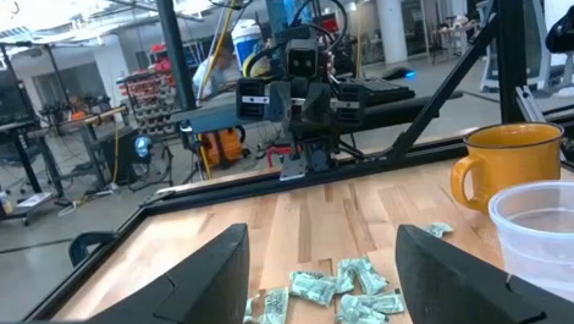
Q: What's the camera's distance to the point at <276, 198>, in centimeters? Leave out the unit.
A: 55.2
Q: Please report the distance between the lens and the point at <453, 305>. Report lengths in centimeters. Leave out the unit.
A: 7.5
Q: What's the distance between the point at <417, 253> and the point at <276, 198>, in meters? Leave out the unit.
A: 0.465
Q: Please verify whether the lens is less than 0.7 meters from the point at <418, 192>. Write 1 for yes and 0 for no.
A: 1
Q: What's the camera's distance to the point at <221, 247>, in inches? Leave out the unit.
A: 3.5
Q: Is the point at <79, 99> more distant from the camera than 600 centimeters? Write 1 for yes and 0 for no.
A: 0
